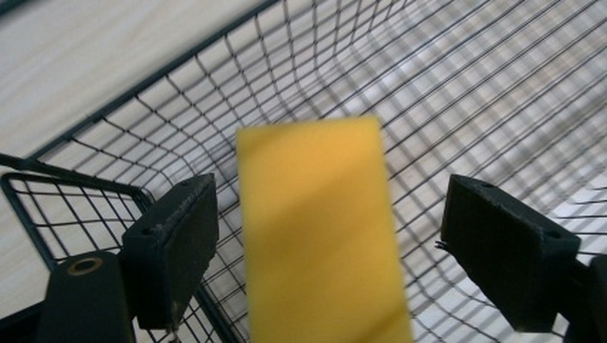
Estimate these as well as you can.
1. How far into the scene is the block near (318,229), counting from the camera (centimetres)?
13.7 centimeters.
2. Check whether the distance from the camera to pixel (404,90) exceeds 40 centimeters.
No.
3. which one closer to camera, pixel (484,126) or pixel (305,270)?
Pixel (305,270).
